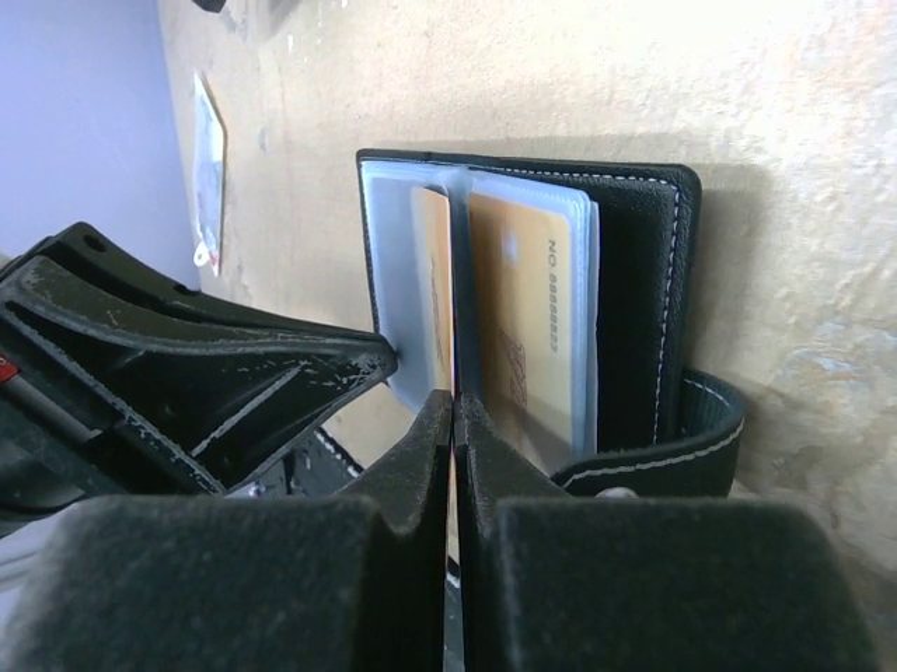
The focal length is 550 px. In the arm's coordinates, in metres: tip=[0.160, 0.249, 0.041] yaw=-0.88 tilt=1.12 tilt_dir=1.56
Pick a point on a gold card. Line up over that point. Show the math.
Gold card: at (519, 241)
Where the gripper would land: (501, 390)
Gap right in the picture ≈ 0.014 m
Gap up in the picture ≈ 0.043 m
Picture right, in the arm's axes = (cos(yaw), sin(yaw)) = (cos(-0.88), sin(-0.88)) = (0.637, -0.771)
Picture up, in the arm's axes = (-sin(yaw), cos(yaw)) = (0.771, 0.637)
Move = gap right × picture right + gap up × picture up = 0.014 × (0.637, -0.771) + 0.043 × (0.771, 0.637) = (0.042, 0.017) m
Target = tip + move = (0.160, 0.249) + (0.042, 0.017) = (0.202, 0.266) m
Distance to move = √(0.042² + 0.017²) = 0.045 m
Lined up already (within 0.02 m)? 0.045 ≥ 0.02, so no
